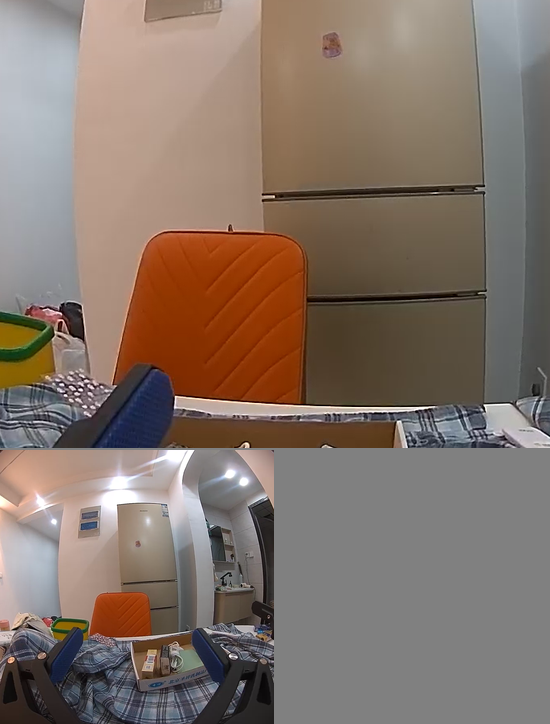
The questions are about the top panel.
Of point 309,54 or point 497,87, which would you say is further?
point 497,87

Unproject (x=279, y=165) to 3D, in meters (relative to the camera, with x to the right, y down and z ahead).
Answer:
(0.008, -0.133, 1.136)

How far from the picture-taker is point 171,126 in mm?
1735

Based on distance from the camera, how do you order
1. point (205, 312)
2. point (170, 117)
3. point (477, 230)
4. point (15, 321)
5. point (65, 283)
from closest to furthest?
point (15, 321) < point (205, 312) < point (477, 230) < point (170, 117) < point (65, 283)

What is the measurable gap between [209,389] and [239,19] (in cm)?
133.7

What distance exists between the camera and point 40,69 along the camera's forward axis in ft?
10.182

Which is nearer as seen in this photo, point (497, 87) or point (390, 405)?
point (390, 405)

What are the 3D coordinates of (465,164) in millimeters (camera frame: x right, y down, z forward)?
(422, -135, 1040)

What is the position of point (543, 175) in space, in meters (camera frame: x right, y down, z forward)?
(0.781, -0.145, 1.291)

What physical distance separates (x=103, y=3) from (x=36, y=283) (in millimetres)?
2107

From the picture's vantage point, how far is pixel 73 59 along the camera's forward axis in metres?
3.391

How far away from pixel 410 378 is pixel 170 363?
0.598 metres

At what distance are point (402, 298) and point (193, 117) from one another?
1.012 meters

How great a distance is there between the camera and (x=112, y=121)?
5.874ft

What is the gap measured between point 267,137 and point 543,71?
827 millimetres

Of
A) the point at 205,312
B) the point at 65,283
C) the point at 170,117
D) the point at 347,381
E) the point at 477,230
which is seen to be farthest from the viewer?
the point at 65,283

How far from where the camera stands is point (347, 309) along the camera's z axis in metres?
1.119

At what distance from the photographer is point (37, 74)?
121.38 inches

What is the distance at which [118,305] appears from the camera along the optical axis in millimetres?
1838

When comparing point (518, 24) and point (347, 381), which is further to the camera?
point (518, 24)

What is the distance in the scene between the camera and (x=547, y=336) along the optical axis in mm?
1242

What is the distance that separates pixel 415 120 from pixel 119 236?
121.3 centimetres

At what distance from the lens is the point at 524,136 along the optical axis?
1456 mm
